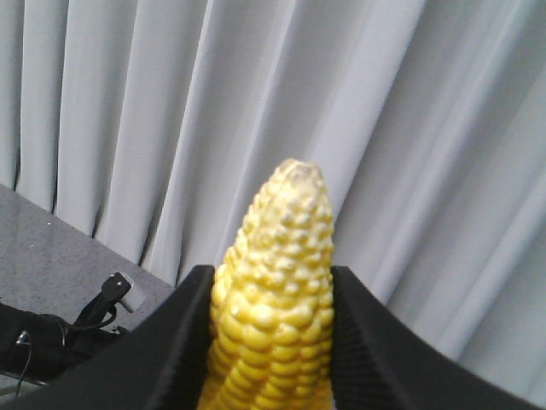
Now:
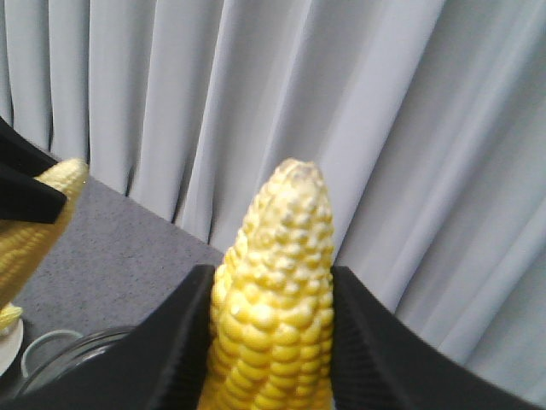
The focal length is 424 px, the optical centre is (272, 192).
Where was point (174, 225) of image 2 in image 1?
[141, 267]
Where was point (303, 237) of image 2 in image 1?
moved
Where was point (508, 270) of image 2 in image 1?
[468, 313]
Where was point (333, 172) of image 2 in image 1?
hidden
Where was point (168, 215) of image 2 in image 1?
[135, 257]
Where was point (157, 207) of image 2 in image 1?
[124, 249]
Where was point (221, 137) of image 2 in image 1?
[191, 179]
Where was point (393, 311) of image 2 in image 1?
hidden
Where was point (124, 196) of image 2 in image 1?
[91, 237]
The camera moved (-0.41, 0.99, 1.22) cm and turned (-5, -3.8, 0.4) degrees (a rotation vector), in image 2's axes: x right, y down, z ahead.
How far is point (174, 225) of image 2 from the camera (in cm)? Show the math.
In image 1: (141, 267)
Lens distortion: small
Corrected for the turn = (141, 267) rotated by (5, 3.8, -0.4) degrees = (173, 229)
Parallax in y = 229 - 225 = 4 px, too small to triangulate
Depth ≈ 85.9 cm
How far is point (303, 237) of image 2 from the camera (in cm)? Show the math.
In image 1: it moved, so can't triangulate
Depth ≈ 10.0 cm
